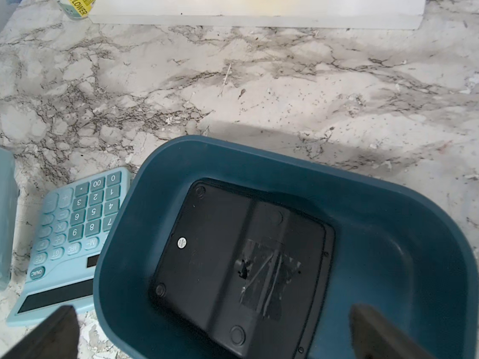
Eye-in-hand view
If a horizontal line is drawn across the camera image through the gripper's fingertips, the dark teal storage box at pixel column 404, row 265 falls above it.
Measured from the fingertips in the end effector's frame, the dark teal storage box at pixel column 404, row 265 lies 6 inches right, 3 inches down and 4 inches forward.
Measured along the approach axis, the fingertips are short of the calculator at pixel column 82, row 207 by 8 inches.
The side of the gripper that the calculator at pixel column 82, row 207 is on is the left.
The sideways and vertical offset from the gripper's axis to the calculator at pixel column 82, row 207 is 6 inches left and 4 inches down.
